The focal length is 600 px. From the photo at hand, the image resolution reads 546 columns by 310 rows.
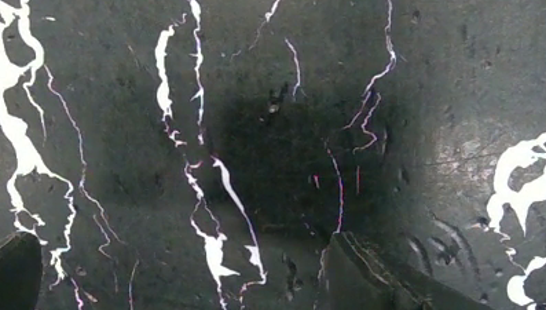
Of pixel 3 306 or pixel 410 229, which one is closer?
pixel 3 306

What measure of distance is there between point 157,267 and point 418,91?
0.10 meters

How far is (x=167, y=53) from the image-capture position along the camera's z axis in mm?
172

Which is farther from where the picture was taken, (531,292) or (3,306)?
(531,292)

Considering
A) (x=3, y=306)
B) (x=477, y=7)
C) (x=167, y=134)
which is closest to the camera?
(x=3, y=306)

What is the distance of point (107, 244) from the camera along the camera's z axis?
0.635 feet

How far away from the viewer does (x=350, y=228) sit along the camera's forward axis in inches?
7.16

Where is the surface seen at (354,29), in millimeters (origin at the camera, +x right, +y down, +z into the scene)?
(21, -34, 164)

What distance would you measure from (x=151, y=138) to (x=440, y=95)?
0.08 metres

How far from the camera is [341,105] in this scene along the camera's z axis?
171 mm

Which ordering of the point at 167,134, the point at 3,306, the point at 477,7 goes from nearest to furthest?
1. the point at 3,306
2. the point at 477,7
3. the point at 167,134

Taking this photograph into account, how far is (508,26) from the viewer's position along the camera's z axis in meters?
0.16

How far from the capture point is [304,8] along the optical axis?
6.47 inches

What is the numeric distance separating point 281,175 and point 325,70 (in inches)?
1.32

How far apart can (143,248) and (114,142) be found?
0.04m

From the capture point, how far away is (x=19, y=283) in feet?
0.42

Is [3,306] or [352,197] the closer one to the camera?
[3,306]

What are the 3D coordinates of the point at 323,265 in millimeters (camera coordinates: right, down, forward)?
(15, 34, 186)

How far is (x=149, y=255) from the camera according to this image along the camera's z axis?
0.633 feet

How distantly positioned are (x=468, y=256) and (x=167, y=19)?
0.11 m

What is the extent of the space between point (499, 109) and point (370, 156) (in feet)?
0.12

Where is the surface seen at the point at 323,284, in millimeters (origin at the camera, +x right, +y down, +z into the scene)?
(16, 41, 188)

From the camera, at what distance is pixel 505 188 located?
6.80 inches
